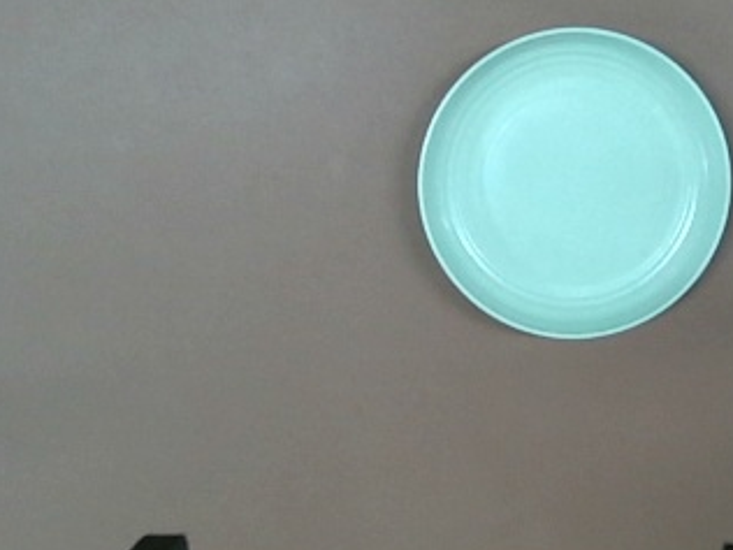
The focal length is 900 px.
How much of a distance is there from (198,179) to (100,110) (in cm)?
7.8

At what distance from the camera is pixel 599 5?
1.831 feet

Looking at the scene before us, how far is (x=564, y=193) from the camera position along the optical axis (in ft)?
1.904

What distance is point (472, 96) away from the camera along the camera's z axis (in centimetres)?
57.0

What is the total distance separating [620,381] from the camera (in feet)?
1.983

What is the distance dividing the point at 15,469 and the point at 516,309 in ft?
1.245

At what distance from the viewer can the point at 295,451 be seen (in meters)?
0.655

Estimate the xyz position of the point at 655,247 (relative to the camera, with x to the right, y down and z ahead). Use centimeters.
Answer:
(19.1, -1.8, 57.6)

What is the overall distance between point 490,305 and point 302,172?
15.3cm

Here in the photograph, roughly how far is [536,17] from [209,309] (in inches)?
11.68

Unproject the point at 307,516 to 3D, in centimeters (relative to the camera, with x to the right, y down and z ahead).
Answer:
(-4.0, 17.3, 66.3)

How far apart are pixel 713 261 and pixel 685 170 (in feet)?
0.216

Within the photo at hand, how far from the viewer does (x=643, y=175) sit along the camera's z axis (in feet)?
1.865

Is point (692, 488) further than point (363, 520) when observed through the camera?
No

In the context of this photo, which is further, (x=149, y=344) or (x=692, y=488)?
(x=149, y=344)

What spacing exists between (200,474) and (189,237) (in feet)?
0.559

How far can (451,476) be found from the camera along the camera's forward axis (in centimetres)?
63.9

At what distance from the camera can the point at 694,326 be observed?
0.588 m

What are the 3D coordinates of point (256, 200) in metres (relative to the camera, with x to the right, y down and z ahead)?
(-0.072, -0.050, 0.623)

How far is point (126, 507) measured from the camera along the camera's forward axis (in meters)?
0.684

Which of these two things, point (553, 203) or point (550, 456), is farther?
point (550, 456)
